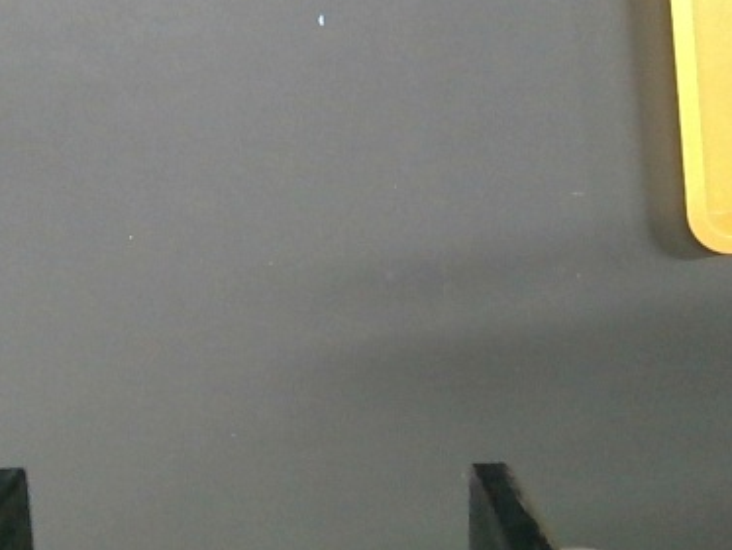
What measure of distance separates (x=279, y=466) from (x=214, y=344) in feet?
0.39

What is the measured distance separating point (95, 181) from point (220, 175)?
0.315 feet

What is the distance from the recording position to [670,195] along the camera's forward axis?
602mm

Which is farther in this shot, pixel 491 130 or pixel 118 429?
pixel 118 429

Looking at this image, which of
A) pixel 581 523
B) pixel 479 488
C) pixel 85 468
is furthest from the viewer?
pixel 581 523

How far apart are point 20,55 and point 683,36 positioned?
47.7cm

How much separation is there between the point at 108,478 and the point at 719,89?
569 millimetres

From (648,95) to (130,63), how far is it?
0.39m

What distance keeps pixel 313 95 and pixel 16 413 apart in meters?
0.35

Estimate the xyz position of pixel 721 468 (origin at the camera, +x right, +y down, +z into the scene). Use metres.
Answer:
(0.294, 0.160, 0.668)

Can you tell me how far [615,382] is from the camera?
0.64 m

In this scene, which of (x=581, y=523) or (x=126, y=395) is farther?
(x=581, y=523)

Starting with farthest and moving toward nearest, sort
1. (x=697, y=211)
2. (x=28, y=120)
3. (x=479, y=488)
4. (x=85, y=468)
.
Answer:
(x=85, y=468) > (x=697, y=211) > (x=28, y=120) > (x=479, y=488)

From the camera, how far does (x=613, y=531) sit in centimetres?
67.5

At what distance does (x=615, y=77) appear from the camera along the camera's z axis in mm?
574

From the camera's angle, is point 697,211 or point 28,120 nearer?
point 28,120

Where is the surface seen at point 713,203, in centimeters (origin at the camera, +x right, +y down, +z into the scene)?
(26.5, -5.6, 60.3)

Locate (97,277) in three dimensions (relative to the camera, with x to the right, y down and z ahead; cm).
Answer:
(-21.1, 0.2, 58.1)

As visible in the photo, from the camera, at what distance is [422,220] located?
0.59m

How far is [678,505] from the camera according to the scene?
2.210ft

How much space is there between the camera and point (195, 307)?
0.59 meters

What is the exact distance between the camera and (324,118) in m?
0.56

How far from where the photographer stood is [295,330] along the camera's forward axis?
0.61m
